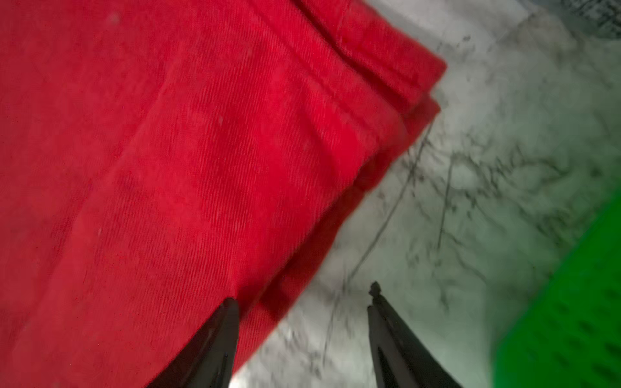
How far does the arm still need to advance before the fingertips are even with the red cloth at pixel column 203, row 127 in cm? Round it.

About 4 cm.

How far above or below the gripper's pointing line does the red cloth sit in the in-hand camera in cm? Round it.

Up: 7 cm.

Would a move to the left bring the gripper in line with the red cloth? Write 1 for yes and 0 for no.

1

